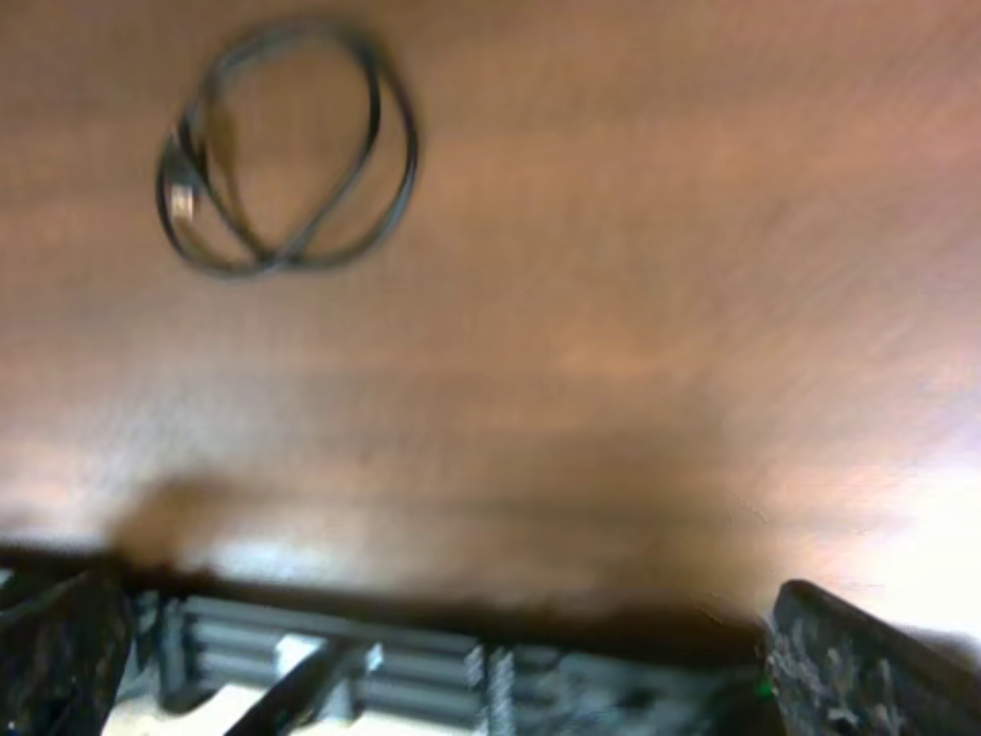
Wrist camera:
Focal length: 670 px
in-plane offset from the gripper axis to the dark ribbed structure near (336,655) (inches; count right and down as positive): -2.8, 9.8
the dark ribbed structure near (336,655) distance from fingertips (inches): 13.2
